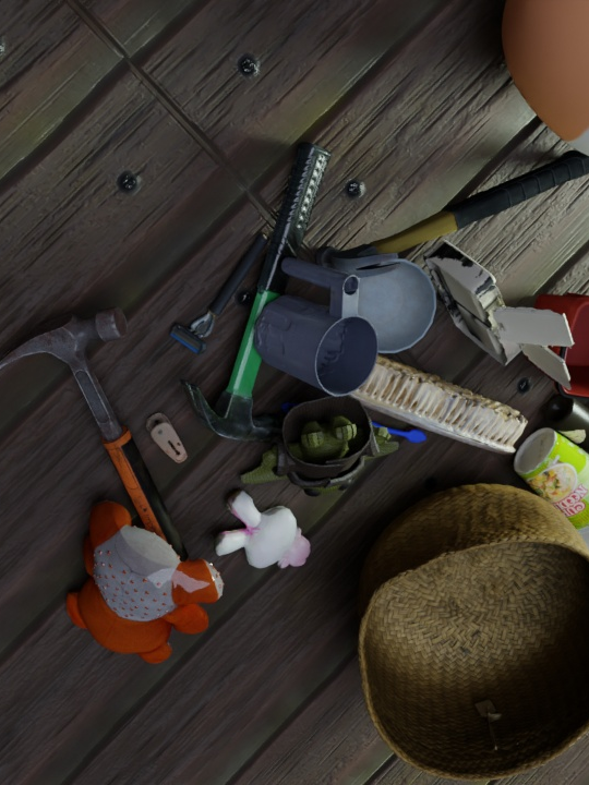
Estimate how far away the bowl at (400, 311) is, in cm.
111.2
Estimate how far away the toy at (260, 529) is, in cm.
113.9
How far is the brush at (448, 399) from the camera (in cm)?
114.2
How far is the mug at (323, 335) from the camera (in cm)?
101.5
